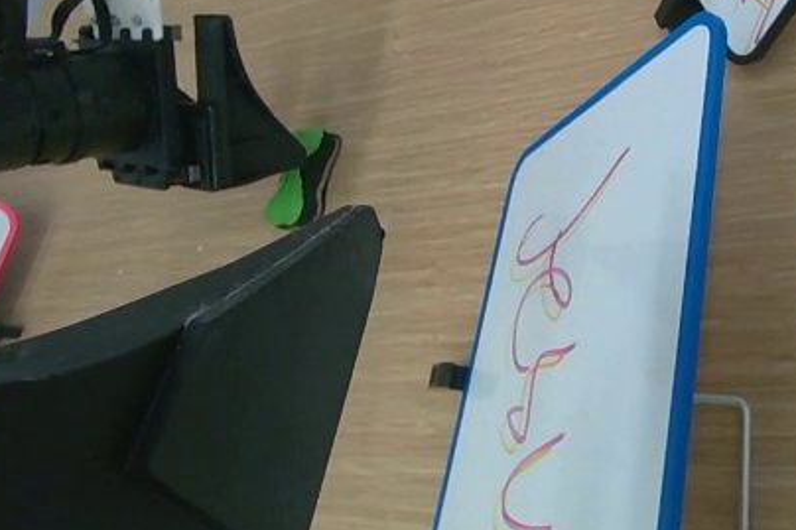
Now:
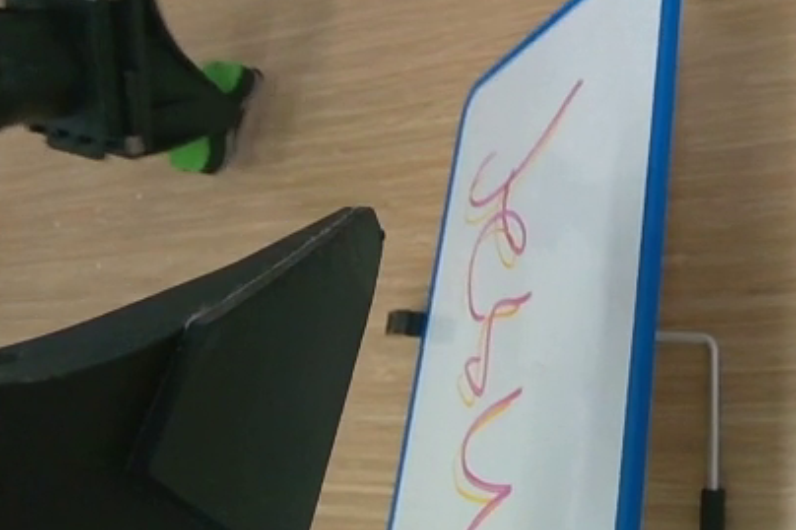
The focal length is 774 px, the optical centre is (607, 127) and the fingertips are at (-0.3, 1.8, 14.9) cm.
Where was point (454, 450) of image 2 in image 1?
[494, 495]
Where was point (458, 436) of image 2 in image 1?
[498, 482]
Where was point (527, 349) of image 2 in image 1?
[569, 397]
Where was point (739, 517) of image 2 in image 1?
out of view
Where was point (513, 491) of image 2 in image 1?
out of view
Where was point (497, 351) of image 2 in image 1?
[540, 400]
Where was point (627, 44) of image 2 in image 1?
[673, 115]
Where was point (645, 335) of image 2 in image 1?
[685, 379]
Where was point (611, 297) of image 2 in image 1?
[653, 346]
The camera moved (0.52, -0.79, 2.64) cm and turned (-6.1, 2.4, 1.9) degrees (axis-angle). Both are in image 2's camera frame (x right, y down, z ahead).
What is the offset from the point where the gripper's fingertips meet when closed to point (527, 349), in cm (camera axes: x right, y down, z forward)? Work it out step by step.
Match in image 1: (569, 397)
Lens distortion: small
Corrected for the turn = (569, 397) rotated by (6.1, -2.4, -1.9) degrees = (545, 310)
Shift in y = 310 - 349 = -39 px
Pixels from centre = 310 - 127 = 183 px
Depth = (focal length * move down - pixels from centre * move ahead) / shift = (774 * (-0.79) - 183 * 2.64) / (-39) = (-611.46 - 483.12) / (-39) = -1094.58 / (-39) = 28.1 cm
Right of the camera = (x - centre x) * depth / focal length = (527 - 607) * 28.1 / 774 = -2.9 cm
Down from the camera = (y - centre y) * depth / focal length = (349 - 127) * 28.1 / 774 = 8.1 cm
Offset = (right, down, depth) - fingertips = (-2.9, 8.1, 28.1) - (-0.3, 1.8, 14.9) = (-2.6, 6.3, 13.2) cm
Would closing now pinch that exact spot? no
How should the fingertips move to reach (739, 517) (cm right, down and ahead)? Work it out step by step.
Match in image 1: out of view, so can't triangulate
Depth ~ 33.1 cm
Right of the camera = (x - centre x) * depth / focal length = (739 - 607) * 33.1 / 774 = 5.6 cm
Down from the camera = (y - centre y) * depth / focal length = (517 - 127) * 33.1 / 774 = 16.7 cm
Offset = (right, down, depth) - fingertips = (5.6, 16.7, 33.1) - (-0.3, 1.8, 14.9) = (5.9, 14.9, 18.2) cm
Would closing now pinch that exact spot? no
